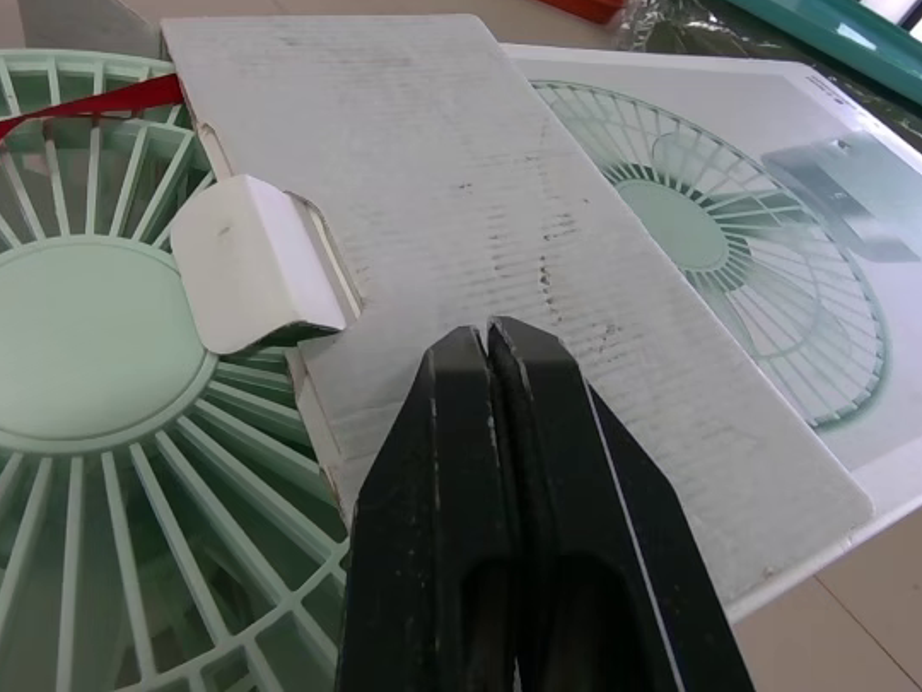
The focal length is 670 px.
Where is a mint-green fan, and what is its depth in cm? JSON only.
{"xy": [753, 248], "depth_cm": 15.2}
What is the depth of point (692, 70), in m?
0.214
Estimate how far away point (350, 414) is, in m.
0.095
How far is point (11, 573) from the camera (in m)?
0.079
